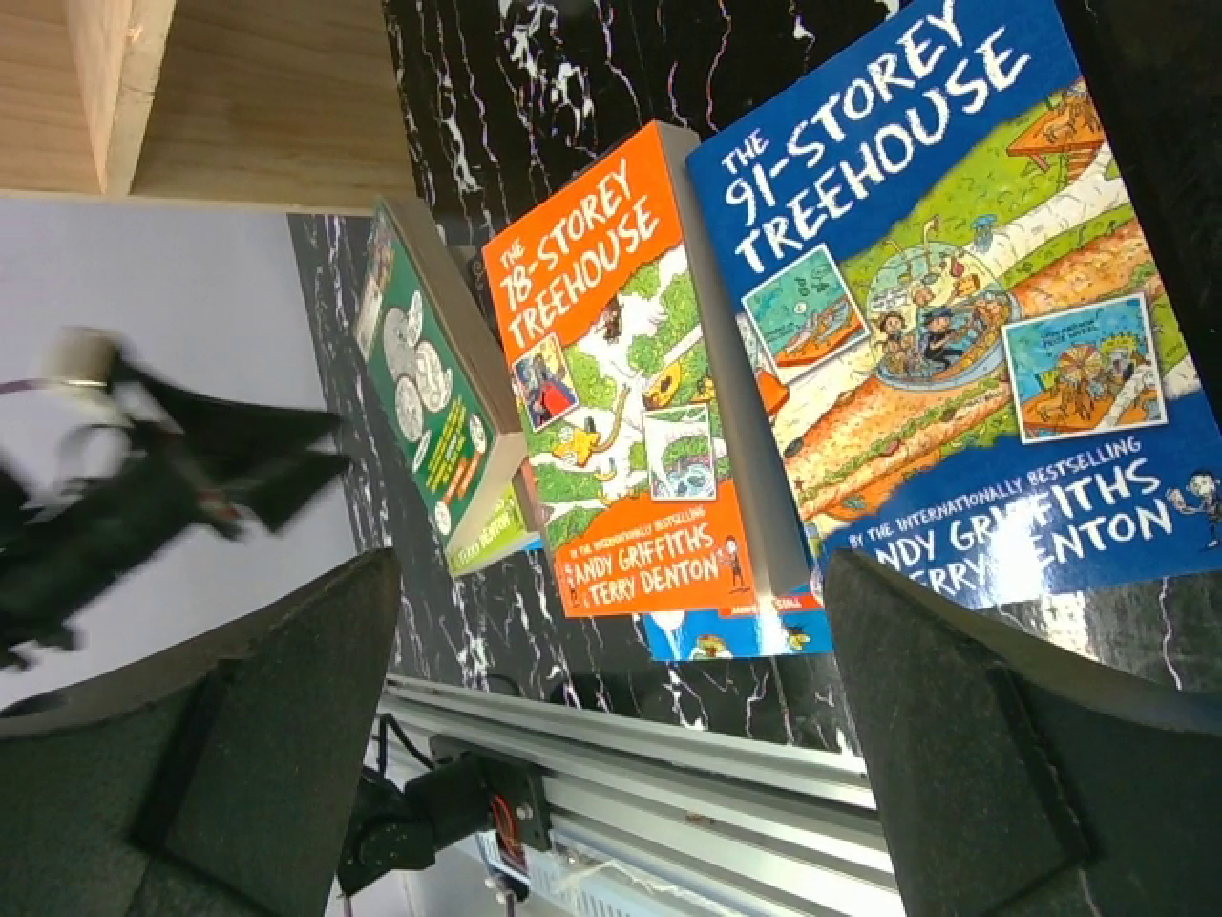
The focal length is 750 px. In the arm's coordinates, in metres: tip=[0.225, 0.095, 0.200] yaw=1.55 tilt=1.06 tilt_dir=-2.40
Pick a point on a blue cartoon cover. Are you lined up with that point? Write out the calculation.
Blue cartoon cover: pixel (995, 425)
Spot straight below the gripper: (977, 468)
Error right in the picture ≈ 0.004 m
Error up in the picture ≈ 0.014 m
Picture right, in the arm's axes = (cos(yaw), sin(yaw)) = (cos(1.55), sin(1.55)) = (0.021, 1.000)
Picture up, in the arm's axes = (-sin(yaw), cos(yaw)) = (-1.000, 0.021)
Move = error right × picture right + error up × picture up = 0.004 × (0.021, 1.000) + 0.014 × (-1.000, 0.021) = (-0.014, 0.004) m
Goal = tip + move = (0.225, 0.095) + (-0.014, 0.004) = (0.211, 0.099) m
Distance to move = √((-0.014)² + 0.004²) = 0.015 m
Lined up (within 0.02 m)? 0.015 < 0.02, so yes
